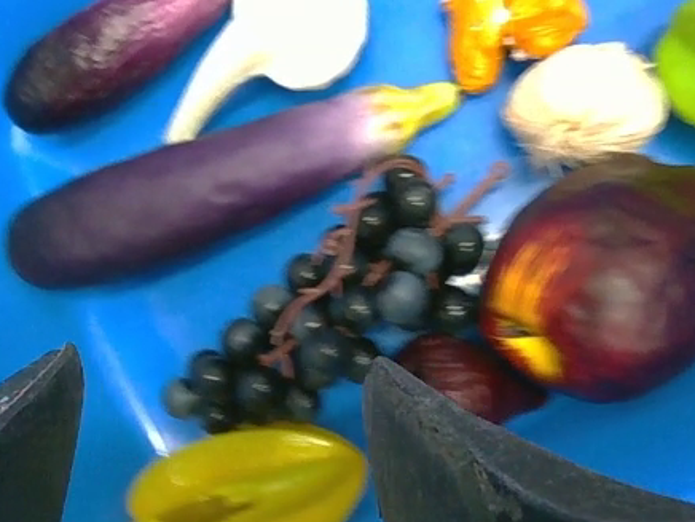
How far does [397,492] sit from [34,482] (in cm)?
6.3

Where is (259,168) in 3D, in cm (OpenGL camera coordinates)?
(-3.6, 3.6, -27.2)

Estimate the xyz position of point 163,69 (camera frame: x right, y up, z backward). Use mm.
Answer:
(-85, 88, -310)

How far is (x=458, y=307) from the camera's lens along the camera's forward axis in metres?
0.258

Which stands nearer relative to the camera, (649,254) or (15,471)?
(15,471)

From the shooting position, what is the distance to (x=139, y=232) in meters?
0.272

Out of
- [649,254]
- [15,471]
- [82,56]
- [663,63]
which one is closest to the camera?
[15,471]

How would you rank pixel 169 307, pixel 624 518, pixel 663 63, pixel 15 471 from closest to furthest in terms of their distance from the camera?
pixel 624 518 < pixel 15 471 < pixel 663 63 < pixel 169 307

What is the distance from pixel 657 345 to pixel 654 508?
0.155m

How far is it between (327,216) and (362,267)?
0.168ft

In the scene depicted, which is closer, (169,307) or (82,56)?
(82,56)

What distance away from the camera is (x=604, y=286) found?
0.220 m

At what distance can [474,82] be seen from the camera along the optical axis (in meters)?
0.292

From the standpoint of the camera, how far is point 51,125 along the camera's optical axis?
0.989 feet

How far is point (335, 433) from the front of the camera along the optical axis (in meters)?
0.290

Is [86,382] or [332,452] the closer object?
[332,452]

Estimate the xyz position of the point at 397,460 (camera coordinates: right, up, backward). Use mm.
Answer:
(8, -35, -122)

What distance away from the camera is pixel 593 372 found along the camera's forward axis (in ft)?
0.735

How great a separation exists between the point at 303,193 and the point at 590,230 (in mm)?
107

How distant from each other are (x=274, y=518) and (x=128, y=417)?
0.092 m

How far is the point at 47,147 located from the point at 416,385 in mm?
271

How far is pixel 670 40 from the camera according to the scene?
0.265m

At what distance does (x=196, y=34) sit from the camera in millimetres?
320
